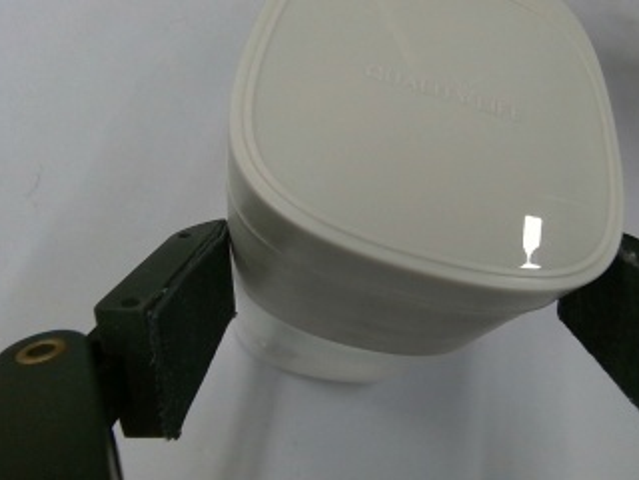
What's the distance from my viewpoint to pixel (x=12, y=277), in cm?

Pixel (x=12, y=277) has a depth from the camera of 16.5 centimeters.

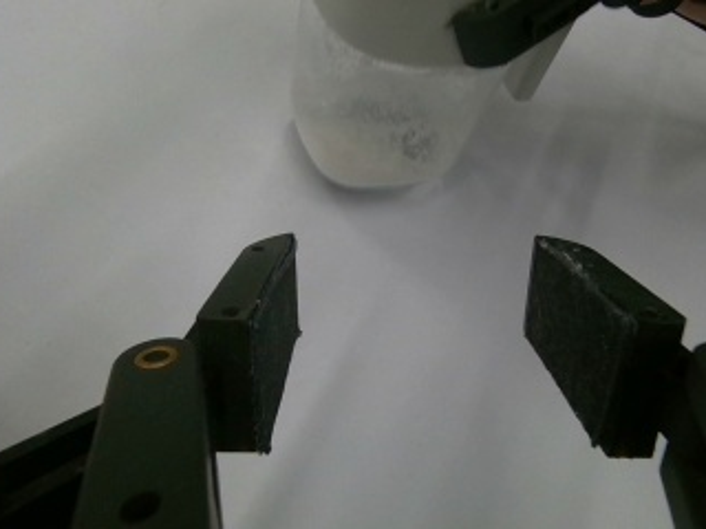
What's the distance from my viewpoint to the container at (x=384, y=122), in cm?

The container at (x=384, y=122) has a depth from the camera of 18.7 centimeters.

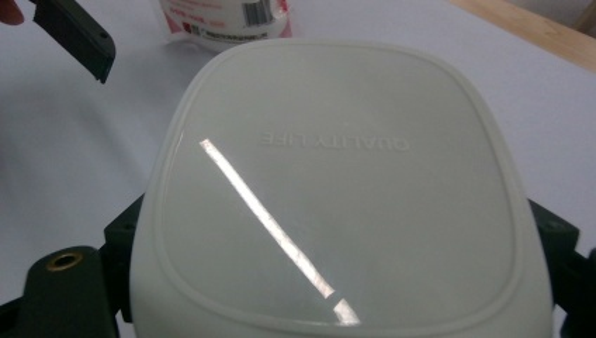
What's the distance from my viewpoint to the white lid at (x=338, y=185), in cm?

The white lid at (x=338, y=185) has a depth from the camera of 7.5 centimeters.

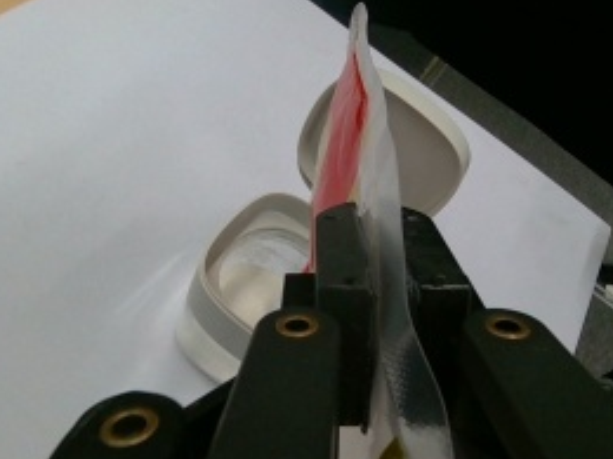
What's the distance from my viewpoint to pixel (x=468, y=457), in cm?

Pixel (x=468, y=457) has a depth from the camera of 7.6 centimeters.

